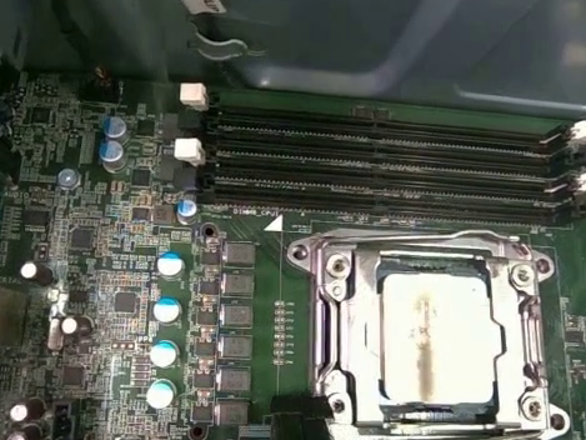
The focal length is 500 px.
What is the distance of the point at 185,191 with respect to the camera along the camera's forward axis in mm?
171

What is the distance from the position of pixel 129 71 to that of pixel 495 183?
147 millimetres

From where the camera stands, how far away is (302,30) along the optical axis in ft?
0.540

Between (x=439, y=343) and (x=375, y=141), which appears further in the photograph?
(x=375, y=141)

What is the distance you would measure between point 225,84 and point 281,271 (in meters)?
0.075

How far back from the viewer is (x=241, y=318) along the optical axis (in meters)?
0.163

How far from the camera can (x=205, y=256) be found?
0.172 metres

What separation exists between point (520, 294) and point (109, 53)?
0.565 feet

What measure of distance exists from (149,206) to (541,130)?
0.525ft

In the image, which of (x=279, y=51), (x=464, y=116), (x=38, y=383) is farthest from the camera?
(x=464, y=116)

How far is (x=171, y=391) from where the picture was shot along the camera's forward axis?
0.153 metres

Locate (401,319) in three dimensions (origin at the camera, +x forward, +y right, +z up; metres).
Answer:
(0.172, 0.037, -0.034)

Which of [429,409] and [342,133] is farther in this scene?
[342,133]

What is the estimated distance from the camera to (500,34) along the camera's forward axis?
0.530 ft

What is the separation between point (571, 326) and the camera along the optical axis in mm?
191

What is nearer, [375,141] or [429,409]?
[429,409]

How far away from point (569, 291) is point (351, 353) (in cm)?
9.2

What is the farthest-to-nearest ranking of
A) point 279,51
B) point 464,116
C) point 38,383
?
point 464,116, point 279,51, point 38,383

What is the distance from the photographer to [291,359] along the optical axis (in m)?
0.169

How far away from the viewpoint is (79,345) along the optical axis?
15.8cm

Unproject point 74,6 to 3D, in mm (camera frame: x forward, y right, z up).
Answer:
(146, -66, 64)

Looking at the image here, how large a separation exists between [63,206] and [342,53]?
0.369 ft

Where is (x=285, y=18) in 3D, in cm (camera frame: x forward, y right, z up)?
(15.8, -0.3, 6.4)
